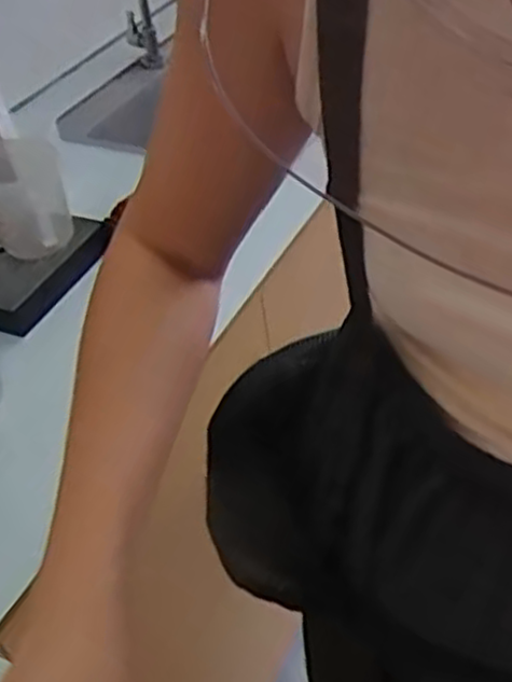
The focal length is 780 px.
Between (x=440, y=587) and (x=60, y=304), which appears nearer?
(x=440, y=587)

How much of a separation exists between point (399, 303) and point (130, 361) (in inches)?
6.48

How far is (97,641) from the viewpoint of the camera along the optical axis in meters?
0.33

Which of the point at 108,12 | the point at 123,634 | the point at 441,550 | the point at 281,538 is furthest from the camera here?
the point at 108,12

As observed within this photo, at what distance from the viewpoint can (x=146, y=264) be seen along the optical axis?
1.437 feet

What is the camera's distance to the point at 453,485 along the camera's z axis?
391 millimetres

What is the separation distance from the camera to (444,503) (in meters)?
0.40

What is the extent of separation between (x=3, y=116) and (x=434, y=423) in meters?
0.95

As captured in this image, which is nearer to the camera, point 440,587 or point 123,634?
point 123,634

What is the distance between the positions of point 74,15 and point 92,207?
524mm

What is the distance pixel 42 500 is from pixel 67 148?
45.2 centimetres

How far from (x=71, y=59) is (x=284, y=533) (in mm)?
1087

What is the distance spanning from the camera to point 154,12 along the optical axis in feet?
4.50

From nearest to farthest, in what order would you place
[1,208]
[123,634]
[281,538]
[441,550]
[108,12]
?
[123,634]
[441,550]
[281,538]
[1,208]
[108,12]

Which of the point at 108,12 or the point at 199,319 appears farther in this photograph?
the point at 108,12

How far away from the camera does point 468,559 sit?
1.314ft

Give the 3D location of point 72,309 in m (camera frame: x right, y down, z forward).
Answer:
(-0.219, -0.039, 0.950)

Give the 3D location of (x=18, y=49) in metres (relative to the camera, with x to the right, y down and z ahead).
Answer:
(-0.377, -0.465, 1.223)

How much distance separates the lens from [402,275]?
0.32 m

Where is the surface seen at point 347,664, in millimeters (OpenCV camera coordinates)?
(66, 227, 573)

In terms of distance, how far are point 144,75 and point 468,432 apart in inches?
47.47

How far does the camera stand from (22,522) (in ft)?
2.61

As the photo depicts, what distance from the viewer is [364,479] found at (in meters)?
0.44
